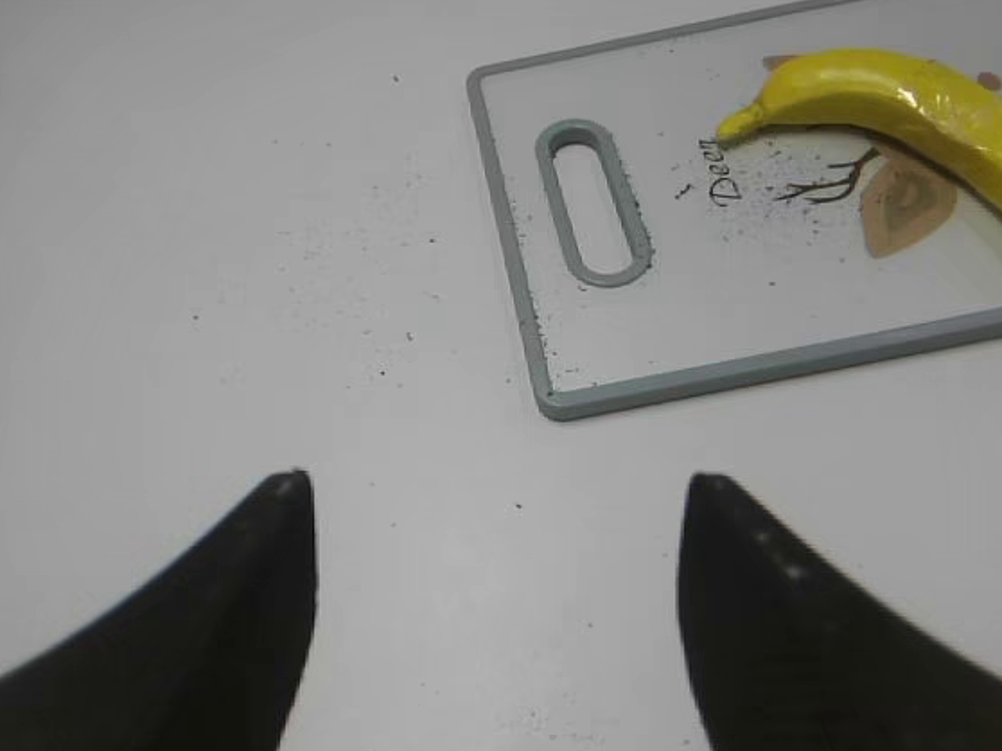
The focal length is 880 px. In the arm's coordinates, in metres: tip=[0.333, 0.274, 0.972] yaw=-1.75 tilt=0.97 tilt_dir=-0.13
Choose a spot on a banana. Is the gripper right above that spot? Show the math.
Banana: pixel (916, 106)
Where the gripper would land: below the picture
Error right in the picture ≈ 0.179 m
Error up in the picture ≈ 0.263 m
Picture right, in the arm's axes = (cos(yaw), sin(yaw)) = (cos(-1.75), sin(-1.75)) = (-0.178, -0.984)
Picture up, in the arm's axes = (-sin(yaw), cos(yaw)) = (0.984, -0.178)
Move = error right × picture right + error up × picture up = 0.179 × (-0.178, -0.984) + 0.263 × (0.984, -0.178) = (0.227, -0.223) m
New position = tip + move = (0.333, 0.274) + (0.227, -0.223) = (0.560, 0.051) m
Distance to move = √(0.227² + (-0.223)²) = 0.318 m
Lined up (within 0.02 m)? 0.318 ≥ 0.02, so no
